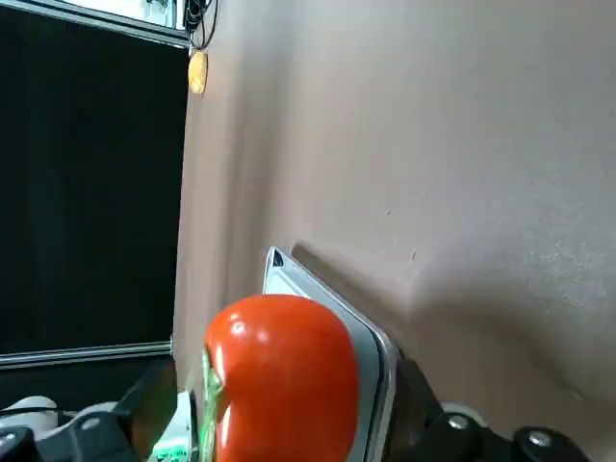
viewer distance to the tomato at (279, 381): 14 centimeters
the spot at (361, 147) compared to the spot at (134, 340), nearer: the spot at (361, 147)
the spot at (480, 297) range from camera: 16 centimeters
camera-to-spot at (121, 87) distance: 116 centimeters
true distance the spot at (361, 147) to the tomato at (279, 381): 16 centimeters
deeper object, the spot at (518, 62) vs the spot at (599, 403): the spot at (518, 62)
